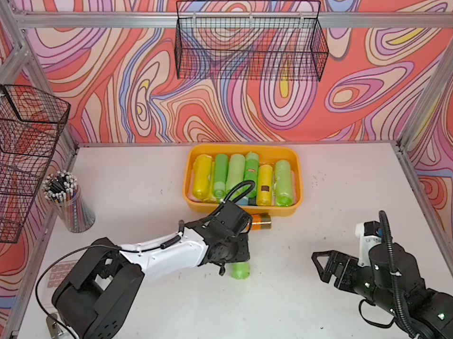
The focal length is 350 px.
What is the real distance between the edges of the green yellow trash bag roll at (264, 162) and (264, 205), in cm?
14.5
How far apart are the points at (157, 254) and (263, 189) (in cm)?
50.8
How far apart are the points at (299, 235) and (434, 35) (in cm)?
67.1
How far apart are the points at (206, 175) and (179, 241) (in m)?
0.45
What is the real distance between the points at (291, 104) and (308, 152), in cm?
17.1
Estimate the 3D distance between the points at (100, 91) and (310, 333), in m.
0.91
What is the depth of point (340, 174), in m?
1.15
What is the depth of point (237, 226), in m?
0.74
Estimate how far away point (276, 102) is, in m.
1.14
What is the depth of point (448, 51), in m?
0.99
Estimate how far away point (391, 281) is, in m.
0.55
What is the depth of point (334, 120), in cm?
119.5
